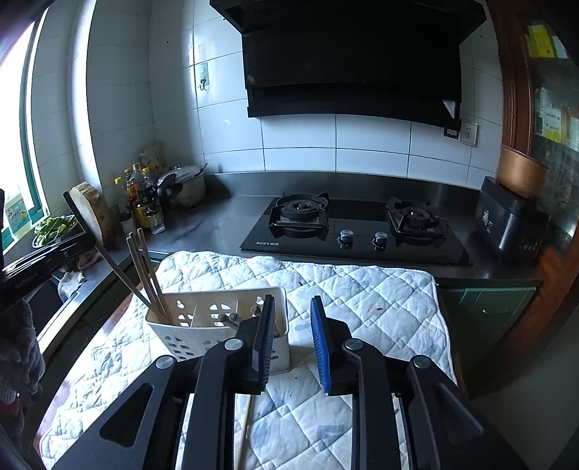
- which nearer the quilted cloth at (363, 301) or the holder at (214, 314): The holder
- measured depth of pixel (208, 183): 1115 millimetres
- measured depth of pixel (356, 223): 797 millimetres
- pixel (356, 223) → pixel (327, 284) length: 369 millimetres
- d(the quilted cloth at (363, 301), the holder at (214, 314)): 303 millimetres
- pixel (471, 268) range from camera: 527 millimetres
